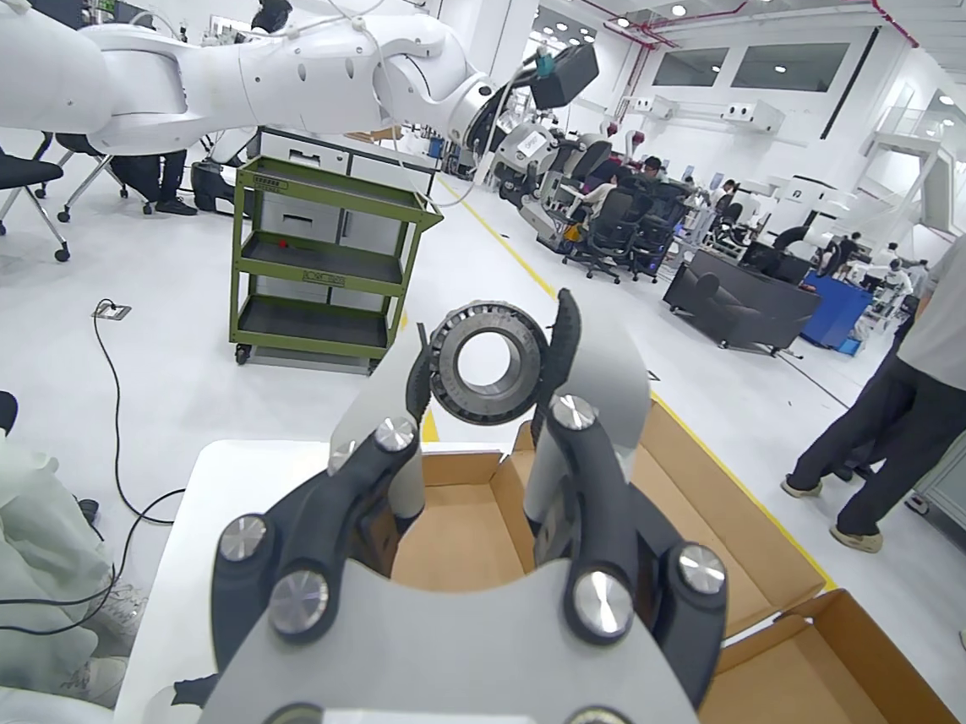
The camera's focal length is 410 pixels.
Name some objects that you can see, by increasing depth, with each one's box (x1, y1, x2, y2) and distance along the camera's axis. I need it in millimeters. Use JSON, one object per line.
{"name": "green tool cart", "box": [230, 156, 442, 368], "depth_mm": 1602}
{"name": "gray metal cabinet", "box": [259, 129, 350, 175], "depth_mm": 1630}
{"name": "gray metal cabinet", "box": [261, 193, 341, 243], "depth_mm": 1723}
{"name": "gray metal cabinet", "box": [350, 156, 432, 193], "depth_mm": 1725}
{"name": "gray metal cabinet", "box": [338, 210, 403, 255], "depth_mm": 1799}
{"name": "gray metal cabinet", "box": [329, 289, 384, 312], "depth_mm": 1920}
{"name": "black sofa", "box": [663, 250, 821, 355], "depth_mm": 3095}
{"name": "blue box", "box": [801, 272, 873, 349], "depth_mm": 3618}
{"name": "black office chair", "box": [562, 188, 637, 284], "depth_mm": 3925}

